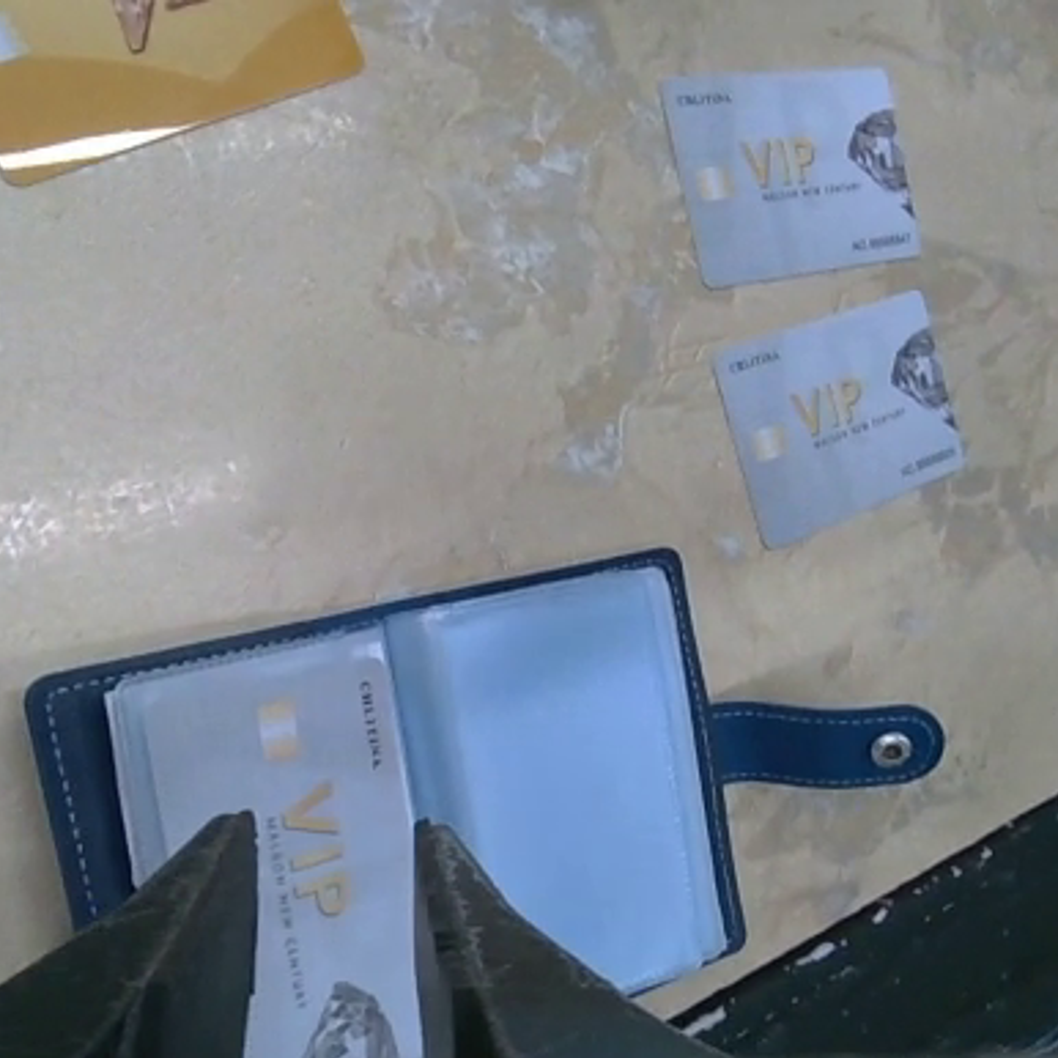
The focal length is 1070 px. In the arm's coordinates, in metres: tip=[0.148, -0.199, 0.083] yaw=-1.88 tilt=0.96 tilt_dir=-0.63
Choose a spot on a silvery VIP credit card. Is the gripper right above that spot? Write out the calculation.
Silvery VIP credit card: at (278, 733)
Going straight down, the gripper lands at: (207, 808)
Offset right in the image ≈ 0.014 m
Offset up in the image ≈ 0.014 m
Image right, in the arm's axes = (cos(yaw), sin(yaw)) = (cos(-1.88), sin(-1.88)) = (-0.304, -0.953)
Image up, in the arm's axes = (-sin(yaw), cos(yaw)) = (0.953, -0.304)
Move = offset right × image right + offset up × image up = 0.014 × (-0.304, -0.953) + 0.014 × (0.953, -0.304) = (0.009, -0.018) m
Target = tip + move = (0.148, -0.199) + (0.009, -0.018) = (0.157, -0.217) m
Length of the move = √(0.009² + (-0.018)²) = 0.02012 m
Lined up (within 0.02 m)? 0.02012 ≥ 0.02, so no
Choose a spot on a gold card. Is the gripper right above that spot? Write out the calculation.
Gold card: at (58, 89)
Going straight down, the gripper lands at: (207, 808)
Offset right in the image ≈ -0.030 m
Offset up in the image ≈ 0.139 m
Image right, in the arm's axes = (cos(yaw), sin(yaw)) = (cos(-1.88), sin(-1.88)) = (-0.304, -0.953)
Image up, in the arm's axes = (-sin(yaw), cos(yaw)) = (0.953, -0.304)
Move = offset right × image right + offset up × image up = -0.030 × (-0.304, -0.953) + 0.139 × (0.953, -0.304) = (0.142, -0.014) m
Target = tip + move = (0.148, -0.199) + (0.142, -0.014) = (0.290, -0.213) m
Length of the move = √(0.142² + (-0.014)²) = 0.143 m
Lined up (within 0.02 m)? 0.143 ≥ 0.02, so no
